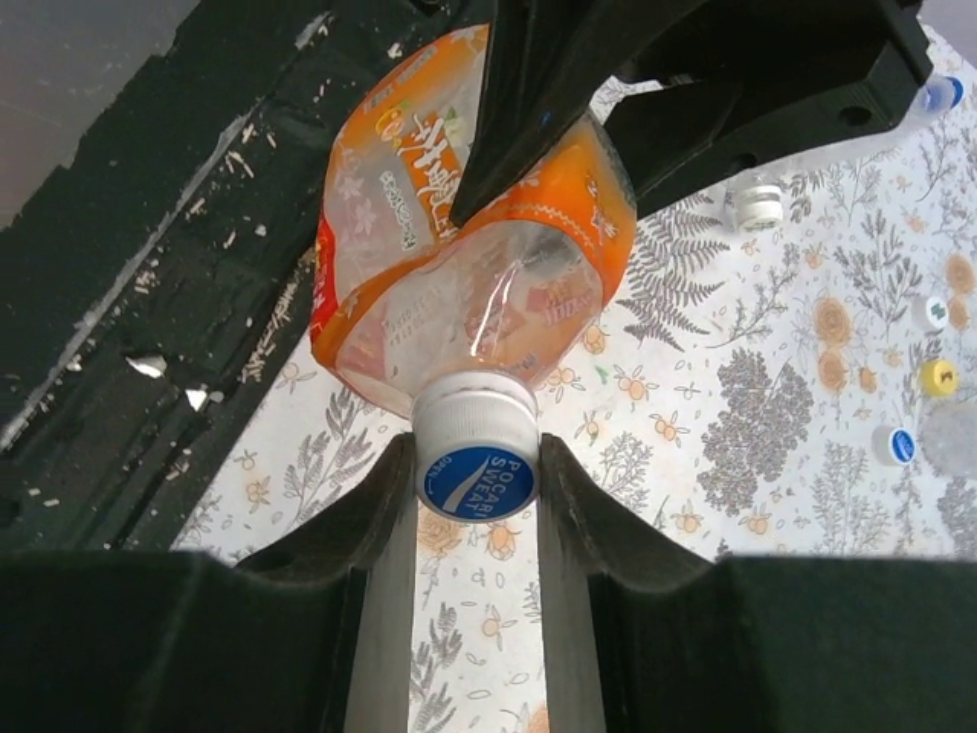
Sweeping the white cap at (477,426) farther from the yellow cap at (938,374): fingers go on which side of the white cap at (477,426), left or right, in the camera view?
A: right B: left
A

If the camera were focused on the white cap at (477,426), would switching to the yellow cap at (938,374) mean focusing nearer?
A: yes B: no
B

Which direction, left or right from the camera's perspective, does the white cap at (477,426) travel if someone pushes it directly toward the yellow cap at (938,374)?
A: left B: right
B

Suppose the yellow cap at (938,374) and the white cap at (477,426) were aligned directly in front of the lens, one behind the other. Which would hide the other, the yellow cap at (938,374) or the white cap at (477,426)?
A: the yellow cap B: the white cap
B

